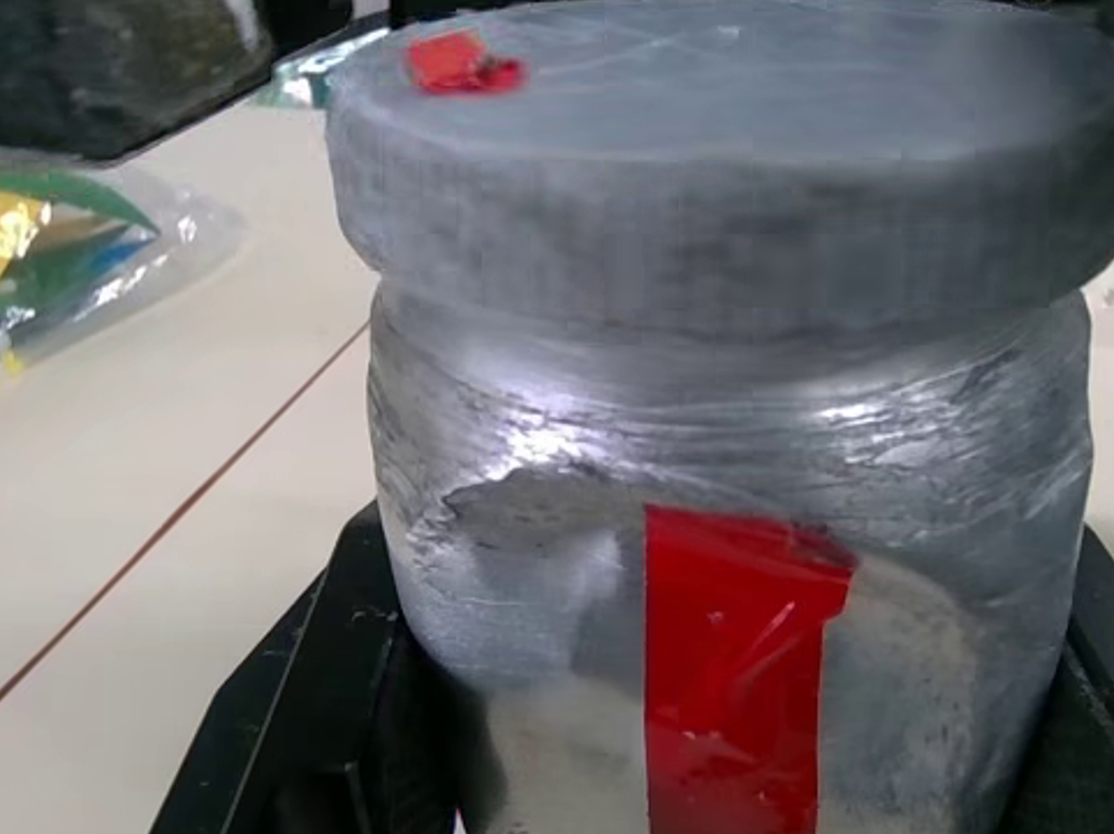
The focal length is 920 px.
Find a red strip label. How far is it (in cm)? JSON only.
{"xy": [746, 594], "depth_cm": 5.5}
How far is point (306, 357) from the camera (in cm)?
39.1
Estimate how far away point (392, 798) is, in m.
0.063
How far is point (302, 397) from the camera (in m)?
0.364
